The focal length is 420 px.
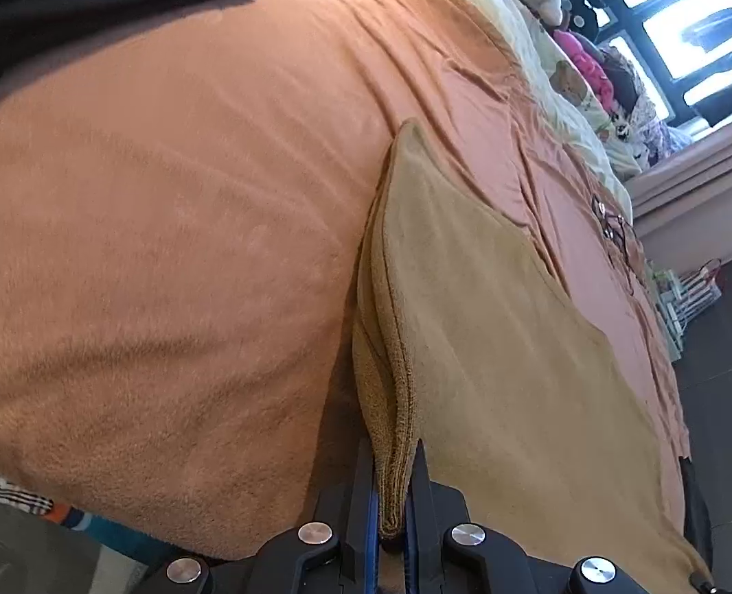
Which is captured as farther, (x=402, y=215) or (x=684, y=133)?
(x=684, y=133)

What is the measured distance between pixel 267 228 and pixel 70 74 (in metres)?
0.131

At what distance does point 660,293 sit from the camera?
1608 millimetres

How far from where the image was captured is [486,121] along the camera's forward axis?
64.4cm

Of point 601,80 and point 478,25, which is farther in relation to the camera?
point 601,80

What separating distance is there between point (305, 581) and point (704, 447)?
2093 millimetres

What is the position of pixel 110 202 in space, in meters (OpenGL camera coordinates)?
(-0.096, 0.038, -0.137)

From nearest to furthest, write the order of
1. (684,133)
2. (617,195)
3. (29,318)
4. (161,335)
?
(29,318), (161,335), (617,195), (684,133)

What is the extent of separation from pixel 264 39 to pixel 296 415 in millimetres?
280

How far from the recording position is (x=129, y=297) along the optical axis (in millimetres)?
127

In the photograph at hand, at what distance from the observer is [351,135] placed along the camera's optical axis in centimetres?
29.3

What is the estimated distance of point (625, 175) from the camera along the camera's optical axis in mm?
1645

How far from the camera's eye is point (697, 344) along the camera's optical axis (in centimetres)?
166.5

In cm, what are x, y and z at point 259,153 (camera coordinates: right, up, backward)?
(-5.7, 7.8, -21.3)

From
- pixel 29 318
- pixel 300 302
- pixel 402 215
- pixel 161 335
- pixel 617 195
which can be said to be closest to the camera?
pixel 29 318

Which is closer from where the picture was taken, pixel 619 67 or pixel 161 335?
pixel 161 335

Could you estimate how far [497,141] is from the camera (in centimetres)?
62.6

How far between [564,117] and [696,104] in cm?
136.0

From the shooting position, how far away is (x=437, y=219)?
11.79 inches

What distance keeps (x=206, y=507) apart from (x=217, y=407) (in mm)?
34

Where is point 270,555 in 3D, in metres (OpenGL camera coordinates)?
(-0.018, -0.047, -0.066)

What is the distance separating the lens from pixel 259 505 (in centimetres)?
12.6

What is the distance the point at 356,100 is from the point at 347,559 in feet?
1.112
